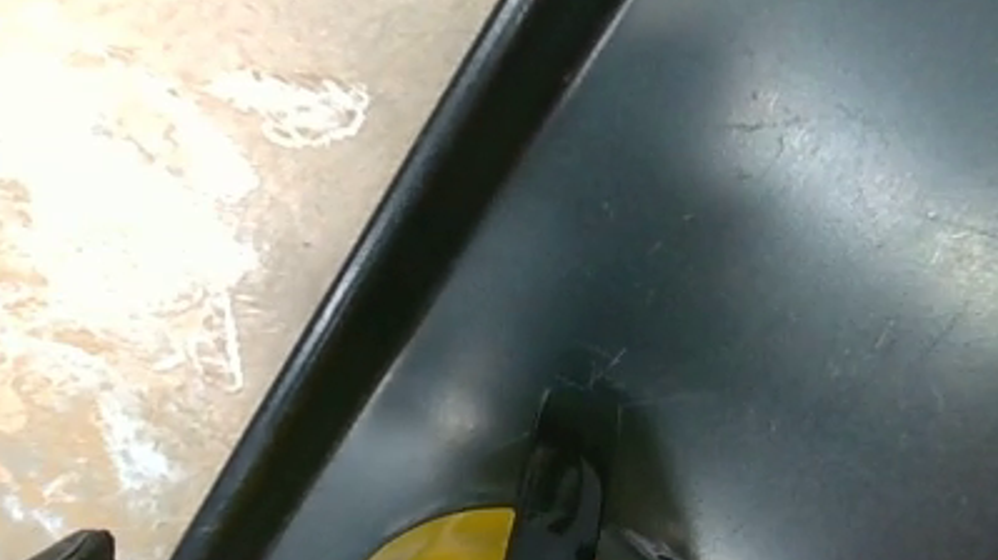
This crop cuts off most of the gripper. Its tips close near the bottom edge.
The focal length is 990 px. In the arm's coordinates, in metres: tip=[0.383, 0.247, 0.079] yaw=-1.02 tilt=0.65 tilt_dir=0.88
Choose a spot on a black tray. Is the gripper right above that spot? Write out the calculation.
Black tray: at (774, 173)
Going straight down, the gripper lands at: (427, 432)
Gap right in the picture ≈ 0.064 m
Gap up in the picture ≈ 0.055 m
Picture right, in the arm's axes = (cos(yaw), sin(yaw)) = (cos(-1.02), sin(-1.02)) = (0.523, -0.852)
Picture up, in the arm's axes = (-sin(yaw), cos(yaw)) = (0.852, 0.523)
Move = gap right * picture right + gap up * picture up = 0.064 * (0.523, -0.852) + 0.055 * (0.852, 0.523) = (0.080, -0.026) m
New position = tip + move = (0.383, 0.247) + (0.080, -0.026) = (0.463, 0.221) m
Distance to move = sqrt(0.080^2 + (-0.026)^2) = 0.084 m
Lined up (within 0.02 m)? 0.084 >= 0.02, so no
